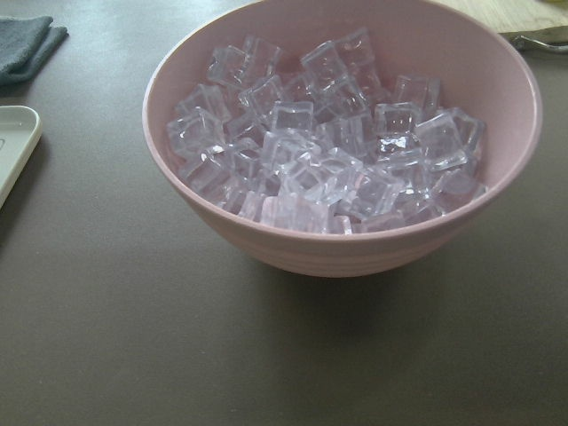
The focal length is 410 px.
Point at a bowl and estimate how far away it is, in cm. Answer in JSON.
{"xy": [422, 37], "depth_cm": 26.9}
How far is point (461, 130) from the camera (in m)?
0.232
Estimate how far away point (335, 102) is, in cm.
27.3
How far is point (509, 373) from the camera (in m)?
0.217
